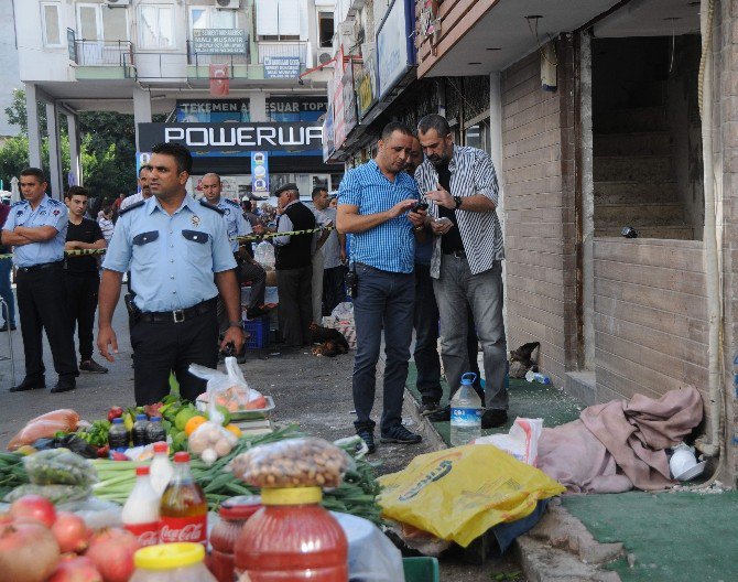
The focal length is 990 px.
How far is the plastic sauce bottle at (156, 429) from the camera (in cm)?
439.8
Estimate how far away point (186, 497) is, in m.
2.625
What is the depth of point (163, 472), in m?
2.891
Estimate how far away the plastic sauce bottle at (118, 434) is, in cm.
432.8
